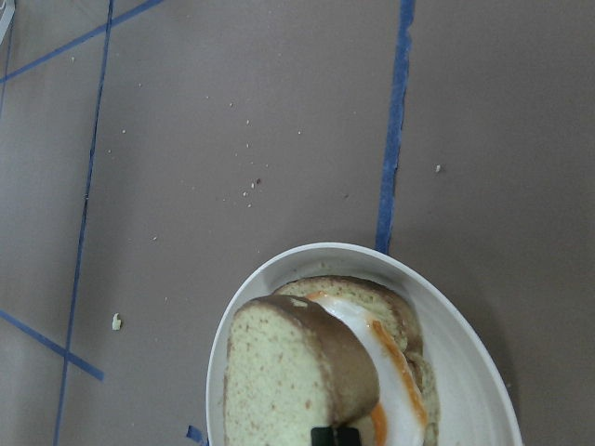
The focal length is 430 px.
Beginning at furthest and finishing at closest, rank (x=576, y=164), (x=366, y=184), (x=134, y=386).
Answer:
1. (x=134, y=386)
2. (x=366, y=184)
3. (x=576, y=164)

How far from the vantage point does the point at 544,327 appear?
0.195 meters

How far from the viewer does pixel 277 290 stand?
265mm

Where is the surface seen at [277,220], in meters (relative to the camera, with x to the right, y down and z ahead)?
(-0.015, -0.001, 0.309)

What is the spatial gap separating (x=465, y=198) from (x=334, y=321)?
0.103 m

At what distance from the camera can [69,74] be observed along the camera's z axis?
1.933 ft

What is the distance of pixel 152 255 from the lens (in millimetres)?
411

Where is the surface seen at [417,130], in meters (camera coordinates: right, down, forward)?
(0.068, -0.052, 0.246)

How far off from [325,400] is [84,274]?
1.426 feet

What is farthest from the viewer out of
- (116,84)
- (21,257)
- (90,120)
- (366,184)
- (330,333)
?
(21,257)

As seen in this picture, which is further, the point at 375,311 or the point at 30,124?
the point at 30,124

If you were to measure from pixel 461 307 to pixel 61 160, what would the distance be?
1.805 feet

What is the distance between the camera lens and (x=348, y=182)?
0.273m

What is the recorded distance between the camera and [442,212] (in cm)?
23.2

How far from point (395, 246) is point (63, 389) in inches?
18.09

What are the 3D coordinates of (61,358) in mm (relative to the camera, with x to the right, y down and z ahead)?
(-286, 165, 518)

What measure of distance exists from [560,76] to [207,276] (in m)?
0.275

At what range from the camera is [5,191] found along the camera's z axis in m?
0.726

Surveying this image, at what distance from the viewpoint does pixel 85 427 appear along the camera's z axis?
46.5 cm

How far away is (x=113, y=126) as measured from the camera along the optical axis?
486 mm

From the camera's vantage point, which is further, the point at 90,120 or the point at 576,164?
the point at 90,120

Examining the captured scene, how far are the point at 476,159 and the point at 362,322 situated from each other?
0.103 meters

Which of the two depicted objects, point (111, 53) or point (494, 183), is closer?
point (494, 183)
